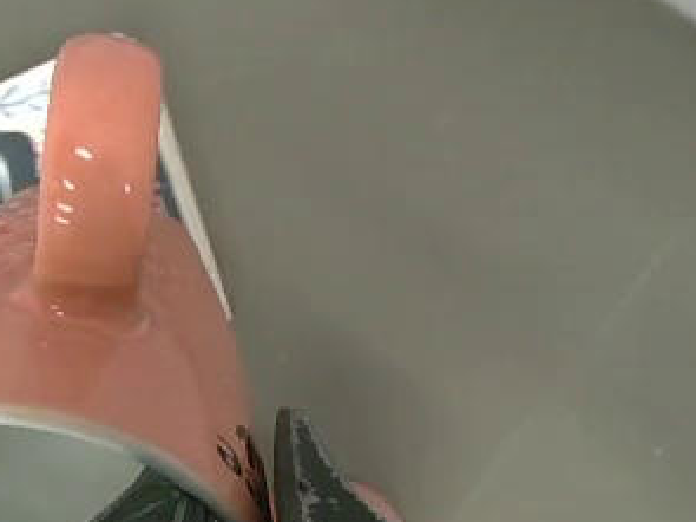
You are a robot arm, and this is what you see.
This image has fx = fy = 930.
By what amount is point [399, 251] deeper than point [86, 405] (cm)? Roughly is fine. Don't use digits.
twenty-nine centimetres

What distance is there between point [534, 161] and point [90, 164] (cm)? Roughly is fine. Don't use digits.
twenty-nine centimetres

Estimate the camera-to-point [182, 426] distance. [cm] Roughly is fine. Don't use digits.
eleven centimetres

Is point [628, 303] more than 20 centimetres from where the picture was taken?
yes

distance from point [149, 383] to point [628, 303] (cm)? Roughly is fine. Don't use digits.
thirty centimetres

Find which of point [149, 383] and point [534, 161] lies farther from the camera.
point [534, 161]

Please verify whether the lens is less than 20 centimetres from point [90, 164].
yes

